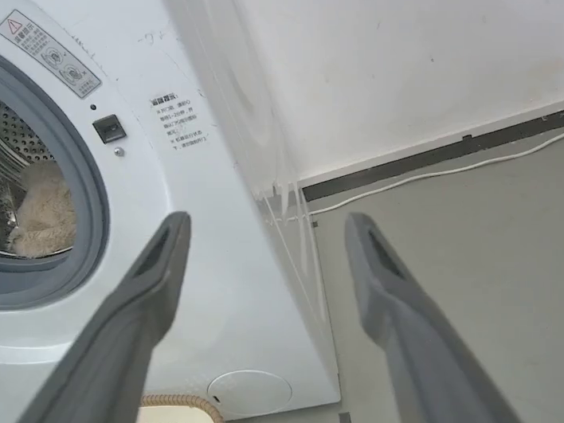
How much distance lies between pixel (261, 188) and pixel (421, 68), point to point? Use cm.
Approximately 59.3 cm.
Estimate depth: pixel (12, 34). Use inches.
I'd say 11.1 in.
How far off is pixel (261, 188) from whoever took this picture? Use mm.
Approximately 402 mm.
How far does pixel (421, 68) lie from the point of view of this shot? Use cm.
Approximately 82.4 cm.
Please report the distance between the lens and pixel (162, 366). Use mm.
Its depth is about 488 mm.
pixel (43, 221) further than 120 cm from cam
No
